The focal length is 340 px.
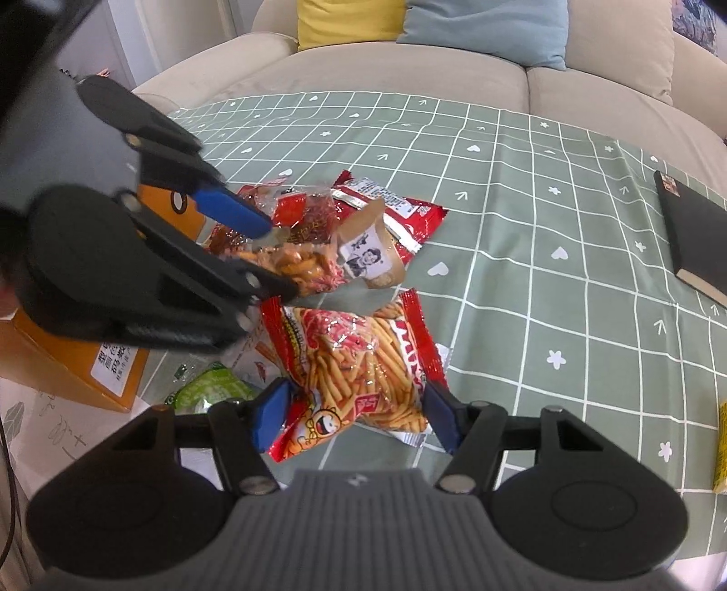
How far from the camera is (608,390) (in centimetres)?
17.1

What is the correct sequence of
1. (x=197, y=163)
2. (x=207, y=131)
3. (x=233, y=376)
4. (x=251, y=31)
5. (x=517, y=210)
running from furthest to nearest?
(x=251, y=31) > (x=207, y=131) > (x=517, y=210) > (x=233, y=376) > (x=197, y=163)

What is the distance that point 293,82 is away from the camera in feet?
1.872

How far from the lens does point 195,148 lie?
14.3 centimetres

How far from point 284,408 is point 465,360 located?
0.396ft

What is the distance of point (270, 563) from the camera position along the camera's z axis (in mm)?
37

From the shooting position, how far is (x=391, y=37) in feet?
2.432

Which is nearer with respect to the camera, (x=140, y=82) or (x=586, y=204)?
(x=586, y=204)

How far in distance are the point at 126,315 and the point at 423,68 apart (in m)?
0.691

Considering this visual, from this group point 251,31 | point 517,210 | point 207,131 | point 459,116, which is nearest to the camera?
point 517,210

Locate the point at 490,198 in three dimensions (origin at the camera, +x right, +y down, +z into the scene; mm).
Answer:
(121, -99, 287)

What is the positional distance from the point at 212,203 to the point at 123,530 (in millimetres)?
157

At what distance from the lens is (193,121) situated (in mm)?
549

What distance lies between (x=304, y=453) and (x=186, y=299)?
0.388 ft

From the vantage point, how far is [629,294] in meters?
0.209

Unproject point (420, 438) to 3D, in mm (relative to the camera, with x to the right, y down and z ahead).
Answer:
(33, 71, 174)

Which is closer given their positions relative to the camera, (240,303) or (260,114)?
(240,303)

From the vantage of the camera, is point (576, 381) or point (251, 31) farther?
point (251, 31)

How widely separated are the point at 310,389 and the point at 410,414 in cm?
4.4

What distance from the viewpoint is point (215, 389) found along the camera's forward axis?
0.516 feet

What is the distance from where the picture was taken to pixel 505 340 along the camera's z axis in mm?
203

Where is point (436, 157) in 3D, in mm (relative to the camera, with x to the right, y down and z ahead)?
(84, -164, 343)

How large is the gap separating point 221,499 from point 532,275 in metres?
0.245
